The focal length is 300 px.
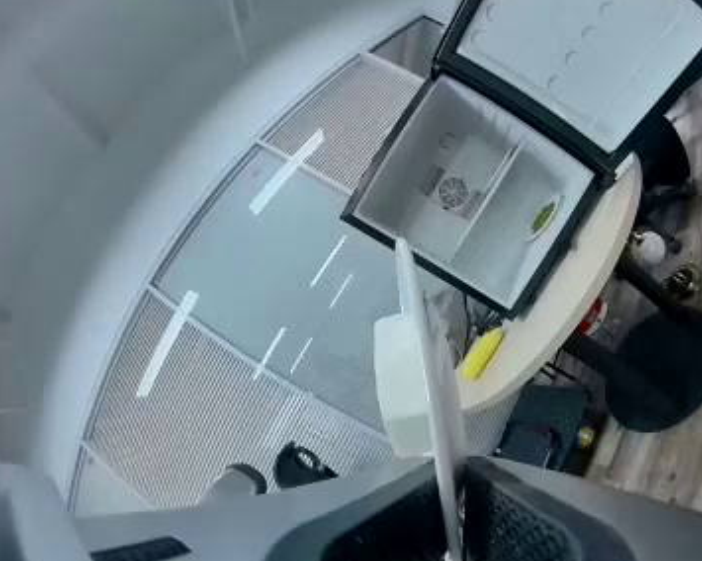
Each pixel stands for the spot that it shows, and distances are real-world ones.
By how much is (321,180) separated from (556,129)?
1581mm

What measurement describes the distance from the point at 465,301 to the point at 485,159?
45.5 cm

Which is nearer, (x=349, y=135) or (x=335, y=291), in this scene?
(x=335, y=291)

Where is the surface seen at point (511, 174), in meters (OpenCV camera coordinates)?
(0.425, -0.310, 0.736)

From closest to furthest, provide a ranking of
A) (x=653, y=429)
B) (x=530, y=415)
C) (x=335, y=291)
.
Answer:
1. (x=653, y=429)
2. (x=530, y=415)
3. (x=335, y=291)

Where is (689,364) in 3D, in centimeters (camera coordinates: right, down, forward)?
(112.2, 27.0, 56.2)

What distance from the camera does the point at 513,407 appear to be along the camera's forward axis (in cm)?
129.9

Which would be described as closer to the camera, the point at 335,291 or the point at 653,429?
the point at 653,429

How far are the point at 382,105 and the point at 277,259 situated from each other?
1.295 metres

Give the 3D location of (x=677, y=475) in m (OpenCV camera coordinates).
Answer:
(0.934, 0.596, 0.425)

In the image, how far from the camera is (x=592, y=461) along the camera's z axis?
0.806 m

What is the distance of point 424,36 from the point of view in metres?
2.347

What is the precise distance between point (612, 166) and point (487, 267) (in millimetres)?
422

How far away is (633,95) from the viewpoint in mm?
334

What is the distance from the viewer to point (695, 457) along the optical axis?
396mm

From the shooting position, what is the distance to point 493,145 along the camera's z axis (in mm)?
721

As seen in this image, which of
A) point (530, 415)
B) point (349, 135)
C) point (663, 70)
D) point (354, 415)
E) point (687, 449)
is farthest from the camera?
point (349, 135)

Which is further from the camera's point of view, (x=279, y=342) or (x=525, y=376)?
(x=279, y=342)

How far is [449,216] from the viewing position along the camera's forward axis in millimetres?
806

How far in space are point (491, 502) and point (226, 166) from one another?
227.7cm

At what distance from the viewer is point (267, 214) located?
6.232ft

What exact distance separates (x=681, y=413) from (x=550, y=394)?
1.987ft

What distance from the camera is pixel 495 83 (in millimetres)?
507
